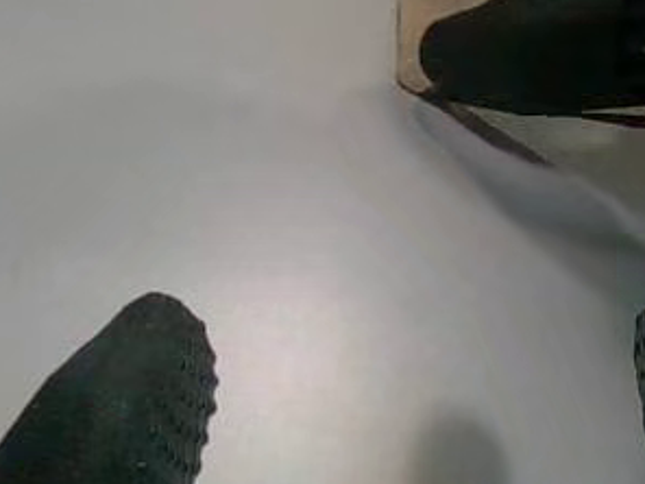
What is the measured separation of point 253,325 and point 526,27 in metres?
0.087

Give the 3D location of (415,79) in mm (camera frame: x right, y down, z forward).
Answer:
(23, -39, 220)

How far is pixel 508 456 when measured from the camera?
0.142 m

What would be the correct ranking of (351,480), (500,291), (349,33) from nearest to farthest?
(351,480)
(500,291)
(349,33)

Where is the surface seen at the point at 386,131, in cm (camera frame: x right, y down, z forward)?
(1.4, -2.5, 20.3)

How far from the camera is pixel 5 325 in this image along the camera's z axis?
15.1 cm

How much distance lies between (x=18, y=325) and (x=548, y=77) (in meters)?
0.117

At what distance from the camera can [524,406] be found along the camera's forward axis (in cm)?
15.0

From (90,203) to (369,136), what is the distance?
0.210ft

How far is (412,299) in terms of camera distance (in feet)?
0.544

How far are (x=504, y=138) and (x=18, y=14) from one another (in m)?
0.123

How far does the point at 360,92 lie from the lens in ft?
0.702

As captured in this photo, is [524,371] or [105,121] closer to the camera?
[524,371]

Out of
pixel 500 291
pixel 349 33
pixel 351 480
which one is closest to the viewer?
pixel 351 480

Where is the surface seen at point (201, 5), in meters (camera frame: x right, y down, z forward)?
(-0.032, -0.062, 0.236)

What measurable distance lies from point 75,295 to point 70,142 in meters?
0.044

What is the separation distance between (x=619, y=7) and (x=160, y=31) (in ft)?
0.364

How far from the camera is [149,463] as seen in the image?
7.6 cm

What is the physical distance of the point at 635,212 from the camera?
0.192 metres

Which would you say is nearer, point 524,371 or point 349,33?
point 524,371

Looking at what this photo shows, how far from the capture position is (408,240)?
0.582ft

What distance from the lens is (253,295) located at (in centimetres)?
16.2
